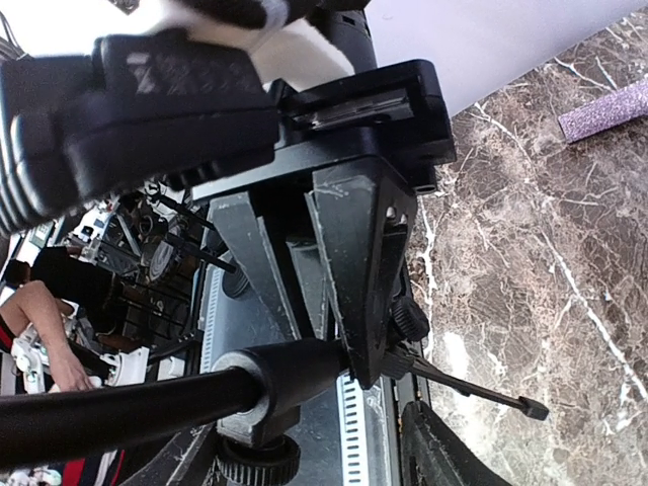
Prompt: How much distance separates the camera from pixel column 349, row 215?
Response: around 95mm

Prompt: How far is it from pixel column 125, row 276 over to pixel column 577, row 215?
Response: around 3108mm

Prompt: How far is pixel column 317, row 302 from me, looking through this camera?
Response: around 121mm

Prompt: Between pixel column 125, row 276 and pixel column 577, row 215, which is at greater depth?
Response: pixel column 125, row 276

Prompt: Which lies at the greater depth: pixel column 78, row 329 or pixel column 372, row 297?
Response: pixel column 78, row 329

